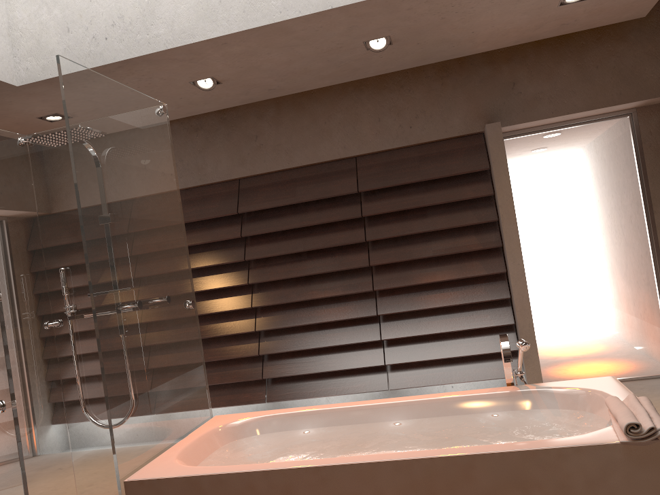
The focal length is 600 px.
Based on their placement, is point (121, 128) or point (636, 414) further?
point (121, 128)

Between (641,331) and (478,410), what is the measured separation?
91.8 inches

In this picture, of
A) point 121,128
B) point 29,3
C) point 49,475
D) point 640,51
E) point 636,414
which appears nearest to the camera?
point 636,414

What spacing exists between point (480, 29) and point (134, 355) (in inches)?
110

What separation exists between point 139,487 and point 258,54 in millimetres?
2439

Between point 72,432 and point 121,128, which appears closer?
point 121,128

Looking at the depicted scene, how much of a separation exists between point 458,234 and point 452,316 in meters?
0.61

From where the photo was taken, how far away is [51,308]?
342cm

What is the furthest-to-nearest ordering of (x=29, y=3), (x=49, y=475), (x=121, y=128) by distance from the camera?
(x=29, y=3)
(x=49, y=475)
(x=121, y=128)

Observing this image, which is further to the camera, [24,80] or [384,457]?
[24,80]

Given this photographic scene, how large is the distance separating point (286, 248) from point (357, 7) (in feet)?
6.85

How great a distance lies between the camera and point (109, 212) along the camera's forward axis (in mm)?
2569

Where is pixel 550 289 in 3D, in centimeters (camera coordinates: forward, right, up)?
(463, 169, -32)

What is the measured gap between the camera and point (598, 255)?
14.9ft

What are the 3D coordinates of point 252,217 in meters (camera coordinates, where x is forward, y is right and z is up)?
(4.84, -0.62, 0.24)

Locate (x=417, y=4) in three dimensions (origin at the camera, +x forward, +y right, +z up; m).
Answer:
(3.20, 0.46, 1.29)

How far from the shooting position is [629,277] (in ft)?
14.8

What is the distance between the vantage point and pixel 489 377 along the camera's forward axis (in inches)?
173

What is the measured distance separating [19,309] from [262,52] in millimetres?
1966

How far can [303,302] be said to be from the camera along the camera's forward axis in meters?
4.77

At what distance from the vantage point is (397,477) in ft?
6.96

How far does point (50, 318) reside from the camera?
341cm

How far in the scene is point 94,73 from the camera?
8.59ft
